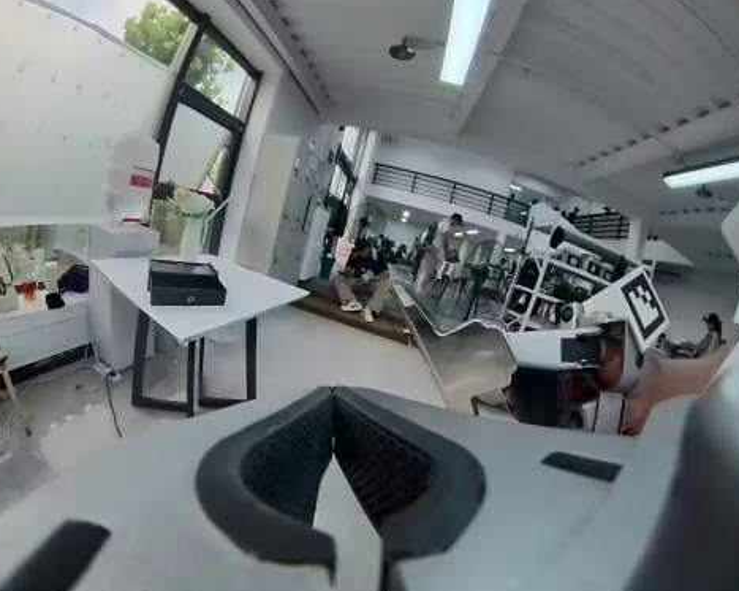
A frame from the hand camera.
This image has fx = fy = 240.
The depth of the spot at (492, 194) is 4.0 metres.
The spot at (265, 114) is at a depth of 1.9 metres.
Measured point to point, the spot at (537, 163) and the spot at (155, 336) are 4.6 metres apart.
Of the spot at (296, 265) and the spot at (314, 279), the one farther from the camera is the spot at (314, 279).
